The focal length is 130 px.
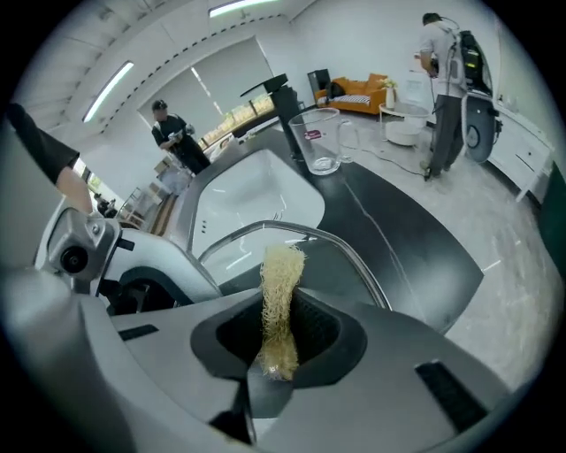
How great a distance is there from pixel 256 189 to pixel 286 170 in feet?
0.704

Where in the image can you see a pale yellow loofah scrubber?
[280, 301]

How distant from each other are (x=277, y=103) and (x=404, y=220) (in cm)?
29.0

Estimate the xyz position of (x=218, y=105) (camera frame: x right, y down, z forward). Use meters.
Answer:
(-1.641, -3.031, 2.554)

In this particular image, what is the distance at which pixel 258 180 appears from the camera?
0.499 metres

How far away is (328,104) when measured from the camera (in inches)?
90.86

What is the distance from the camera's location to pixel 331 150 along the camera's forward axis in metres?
0.191

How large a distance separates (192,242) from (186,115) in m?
4.103

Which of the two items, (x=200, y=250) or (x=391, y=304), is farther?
(x=200, y=250)

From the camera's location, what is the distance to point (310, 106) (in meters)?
3.003

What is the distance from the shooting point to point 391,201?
0.153 metres

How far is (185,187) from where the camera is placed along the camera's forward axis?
10.214 ft

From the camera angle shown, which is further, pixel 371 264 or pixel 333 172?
pixel 333 172

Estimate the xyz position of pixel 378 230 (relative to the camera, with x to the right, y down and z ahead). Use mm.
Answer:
(114, 8, 141)

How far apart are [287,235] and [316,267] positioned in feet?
0.201

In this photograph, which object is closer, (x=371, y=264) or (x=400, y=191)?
(x=371, y=264)

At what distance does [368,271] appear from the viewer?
118mm

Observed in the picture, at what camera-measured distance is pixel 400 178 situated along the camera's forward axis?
3.166 ft
